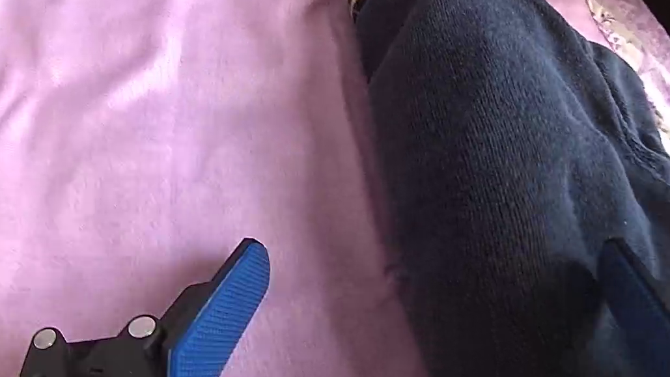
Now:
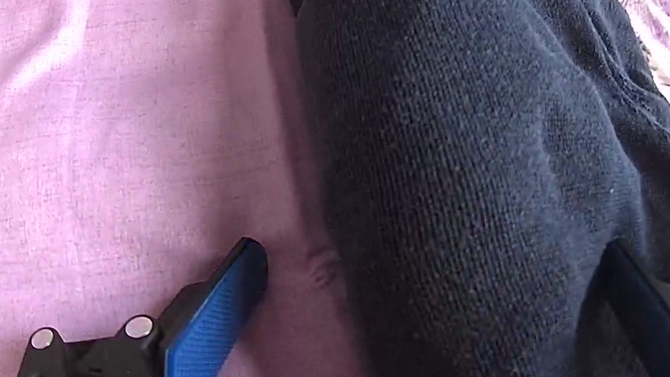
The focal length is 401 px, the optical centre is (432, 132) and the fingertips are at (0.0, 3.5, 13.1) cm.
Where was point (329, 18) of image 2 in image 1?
[407, 85]
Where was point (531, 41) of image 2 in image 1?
[563, 113]
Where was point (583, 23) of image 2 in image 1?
[603, 95]
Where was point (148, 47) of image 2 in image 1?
[240, 87]
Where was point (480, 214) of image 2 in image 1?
[528, 239]
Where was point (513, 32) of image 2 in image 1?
[551, 104]
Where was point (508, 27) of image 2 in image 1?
[547, 100]
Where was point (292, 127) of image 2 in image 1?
[370, 170]
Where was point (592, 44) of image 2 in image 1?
[610, 113]
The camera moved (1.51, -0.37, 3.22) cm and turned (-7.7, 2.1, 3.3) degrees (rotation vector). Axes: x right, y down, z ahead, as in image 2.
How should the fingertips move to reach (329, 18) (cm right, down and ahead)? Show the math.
In image 1: (407, 85)
Lens distortion: too large to triangulate
Depth by eye ≈ 11.3 cm
Right of the camera ≈ -3.1 cm
Down from the camera ≈ -3.4 cm
Offset = (right, down, depth) - fingertips = (-3.1, -3.4, 11.3) - (0.0, 3.5, 13.1) = (-3.1, -6.9, -1.8) cm
Would the fingertips close on that exact spot? no
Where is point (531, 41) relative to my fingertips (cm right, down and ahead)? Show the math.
In image 1: (563, 113)
Lens distortion: too large to triangulate
Depth by eye ≈ 11.5 cm
Right of the camera = (x - centre x) × depth / focal length = (531 - 432) × 11.5 / 401 = 2.8 cm
Down from the camera = (y - centre y) × depth / focal length = (41 - 132) × 11.5 / 401 = -2.6 cm
Offset = (right, down, depth) - fingertips = (2.8, -2.6, 11.5) - (0.0, 3.5, 13.1) = (2.8, -6.1, -1.6) cm
Would the fingertips close on that exact spot? no
